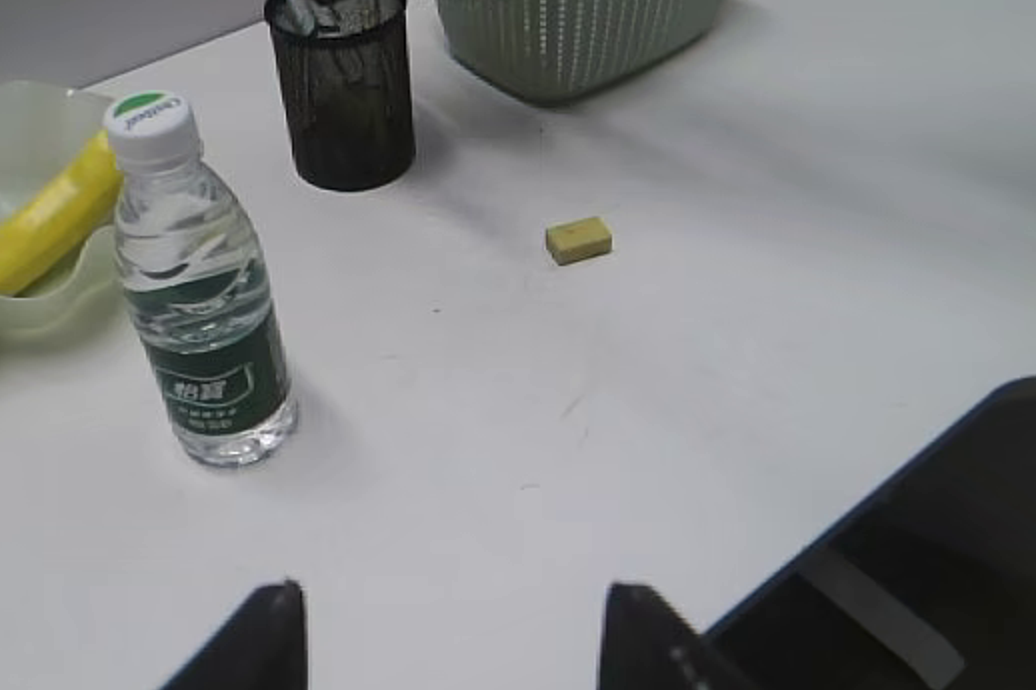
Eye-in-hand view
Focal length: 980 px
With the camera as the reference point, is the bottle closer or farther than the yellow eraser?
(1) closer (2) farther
(1) closer

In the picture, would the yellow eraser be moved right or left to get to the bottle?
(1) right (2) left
(2) left

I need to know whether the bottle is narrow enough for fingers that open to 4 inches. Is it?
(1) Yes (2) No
(1) Yes

